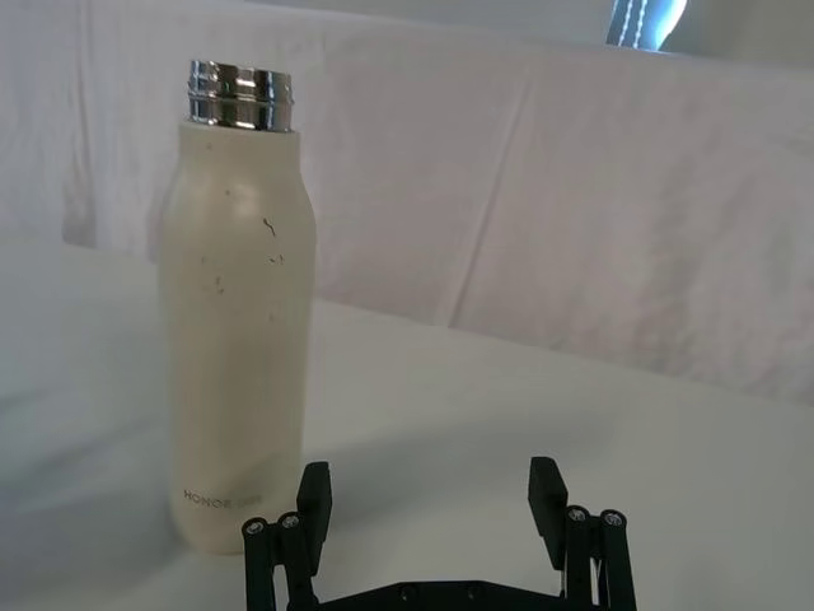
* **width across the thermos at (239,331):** 62 millimeters.
